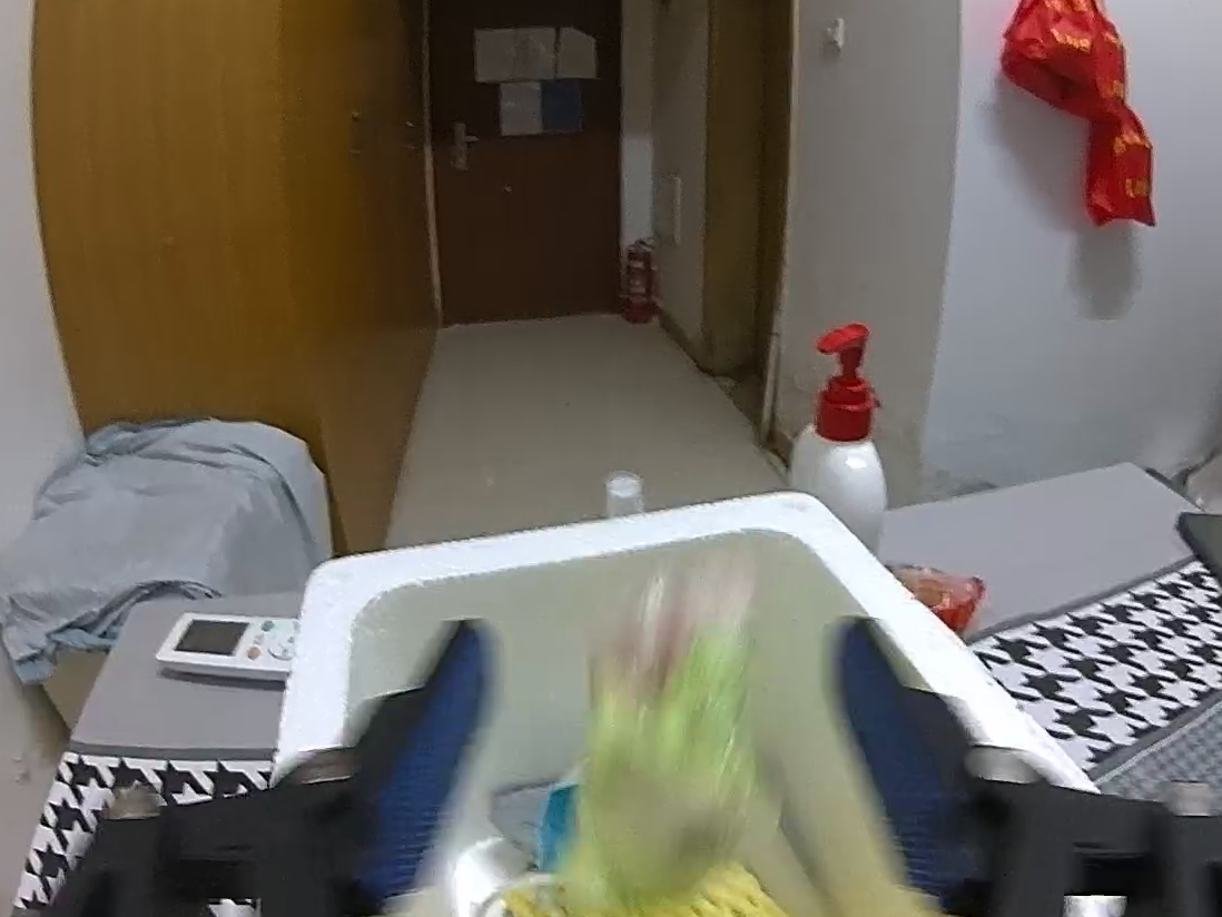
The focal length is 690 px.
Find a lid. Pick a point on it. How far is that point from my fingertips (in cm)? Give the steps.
Where the fingertips would meet: pixel (658, 630), depth ≈ 13.1 cm
Lid: pixel (843, 413), depth ≈ 31.3 cm
Ahead = object depth - fingertip depth = 31.3 - 13.1 = 18.2 cm
Right of the fingertips ≈ 8.6 cm
Down from the fingertips ≈ -5.3 cm
Distance = √(ahead² + right² + down²) = √(18.2² + 8.6² + (-5.3)²) = 20.8 cm
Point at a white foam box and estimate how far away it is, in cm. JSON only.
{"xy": [373, 649], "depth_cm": 18.0}
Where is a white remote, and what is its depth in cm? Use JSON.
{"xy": [237, 649], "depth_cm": 35.0}
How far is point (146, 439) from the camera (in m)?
1.10
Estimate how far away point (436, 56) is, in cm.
305.6
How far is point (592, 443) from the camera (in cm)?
239.4
